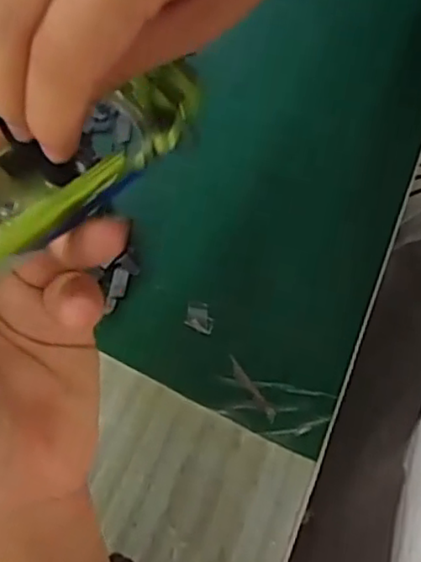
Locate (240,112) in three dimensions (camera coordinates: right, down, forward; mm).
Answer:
(15, -85, 306)

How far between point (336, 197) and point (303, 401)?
0.100 metres

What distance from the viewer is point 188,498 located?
26.6cm

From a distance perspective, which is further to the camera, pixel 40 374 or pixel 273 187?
pixel 273 187

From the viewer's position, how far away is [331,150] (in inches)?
12.41

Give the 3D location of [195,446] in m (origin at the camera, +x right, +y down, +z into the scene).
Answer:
(-0.008, 0.065, 0.273)

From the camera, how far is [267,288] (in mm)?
297

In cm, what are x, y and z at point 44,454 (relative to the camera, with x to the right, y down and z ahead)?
(-5.0, 5.0, 19.2)

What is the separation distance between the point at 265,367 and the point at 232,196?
8.1 centimetres

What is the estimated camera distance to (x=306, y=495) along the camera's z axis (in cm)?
26.8

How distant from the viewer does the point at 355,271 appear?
305 mm

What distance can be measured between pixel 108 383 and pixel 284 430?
7.5cm

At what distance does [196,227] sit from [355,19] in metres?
0.129

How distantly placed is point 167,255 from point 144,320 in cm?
3.1

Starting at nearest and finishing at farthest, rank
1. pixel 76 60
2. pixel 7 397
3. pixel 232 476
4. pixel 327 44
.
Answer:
1. pixel 76 60
2. pixel 7 397
3. pixel 232 476
4. pixel 327 44

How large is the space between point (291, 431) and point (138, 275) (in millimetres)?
90

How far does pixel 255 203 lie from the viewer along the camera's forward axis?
12.08 inches

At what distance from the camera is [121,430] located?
10.79 inches

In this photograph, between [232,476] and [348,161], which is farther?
[348,161]

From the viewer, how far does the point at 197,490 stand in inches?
10.53

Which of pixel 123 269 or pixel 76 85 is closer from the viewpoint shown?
pixel 76 85

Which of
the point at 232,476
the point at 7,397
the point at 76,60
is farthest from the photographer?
the point at 232,476

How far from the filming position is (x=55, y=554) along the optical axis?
19.7cm
